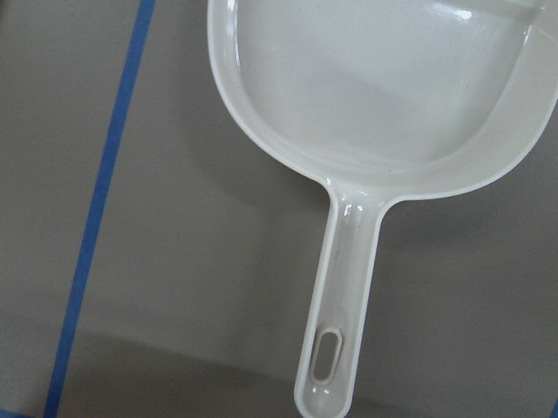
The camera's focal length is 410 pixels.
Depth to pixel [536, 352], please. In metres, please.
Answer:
0.325 m.
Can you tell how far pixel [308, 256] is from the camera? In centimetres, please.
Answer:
30.6 cm.
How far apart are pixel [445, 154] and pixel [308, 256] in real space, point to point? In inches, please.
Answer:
4.9 in.
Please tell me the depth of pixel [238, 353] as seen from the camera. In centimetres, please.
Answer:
31.7 cm.
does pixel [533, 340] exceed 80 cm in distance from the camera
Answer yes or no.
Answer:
No.
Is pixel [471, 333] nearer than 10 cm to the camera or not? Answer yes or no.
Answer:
No.
